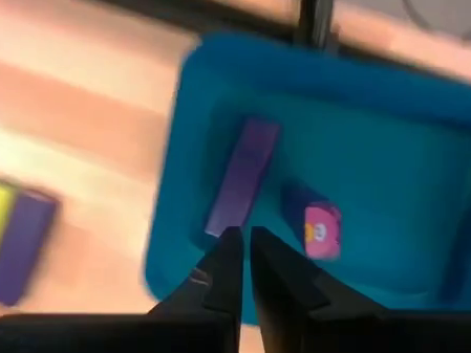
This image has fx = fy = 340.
Q: For grasp planning: is the width of the dark purple block at (x=36, y=205) more than 0.011 m?
a) Yes
b) No
A: a)
Q: Horizontal direction for moving the blue tray at (x=425, y=151) to the dark purple block at (x=36, y=205)? (left/right)
a) left
b) right
A: a)
Q: The blue tray at (x=425, y=151) won't move. To reach it, does the dark purple block at (x=36, y=205) go up or down in the image?
a) down
b) up
A: b)
